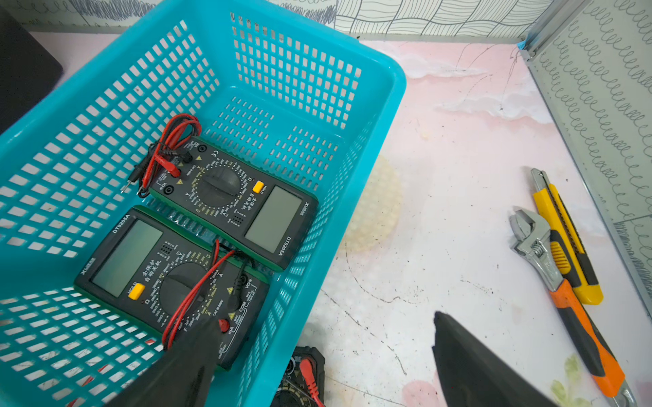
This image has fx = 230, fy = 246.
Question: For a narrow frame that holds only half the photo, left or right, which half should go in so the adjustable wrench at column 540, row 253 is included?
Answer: right

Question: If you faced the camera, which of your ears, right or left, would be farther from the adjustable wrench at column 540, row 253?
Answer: right

